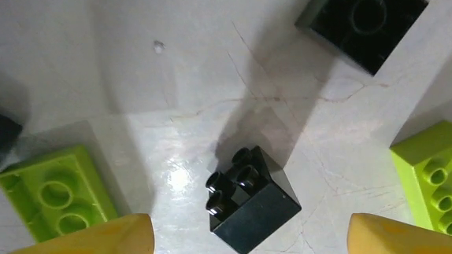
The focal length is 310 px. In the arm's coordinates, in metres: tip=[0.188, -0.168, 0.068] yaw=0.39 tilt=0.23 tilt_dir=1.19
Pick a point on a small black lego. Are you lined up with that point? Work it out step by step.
Small black lego: pixel (252, 199)
Where the gripper would land: (238, 186)
Error right in the image: about 0.005 m
Error up in the image: about -0.003 m
Image right, in the arm's axes = (cos(yaw), sin(yaw)) = (cos(0.39), sin(0.39)) = (0.925, 0.380)
Image up, in the arm's axes = (-sin(yaw), cos(yaw)) = (-0.380, 0.925)
Move = error right * image right + error up * image up = 0.005 * (0.925, 0.380) + (-0.003) * (-0.380, 0.925) = (0.006, -0.001) m
Goal = tip + move = (0.188, -0.168) + (0.006, -0.001) = (0.194, -0.169) m
Length of the move = sqrt(0.006^2 + (-0.001)^2) = 0.006 m
Lined up (within 0.02 m)? 0.006 < 0.02, so yes
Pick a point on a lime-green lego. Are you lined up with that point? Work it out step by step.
Lime-green lego: pixel (445, 179)
Where the gripper would land: (238, 186)
Error right in the image: about 0.091 m
Error up in the image: about -0.006 m (measured parallel to the ground, though from here the point appears above the landing spot)
Image right, in the arm's axes = (cos(yaw), sin(yaw)) = (cos(0.39), sin(0.39)) = (0.925, 0.380)
Image up, in the arm's axes = (-sin(yaw), cos(yaw)) = (-0.380, 0.925)
Move = error right * image right + error up * image up = 0.091 * (0.925, 0.380) + (-0.006) * (-0.380, 0.925) = (0.086, 0.029) m
Goal = tip + move = (0.188, -0.168) + (0.086, 0.029) = (0.274, -0.139) m
Length of the move = sqrt(0.086^2 + 0.029^2) = 0.091 m
Lined up (within 0.02 m)? 0.091 >= 0.02, so no
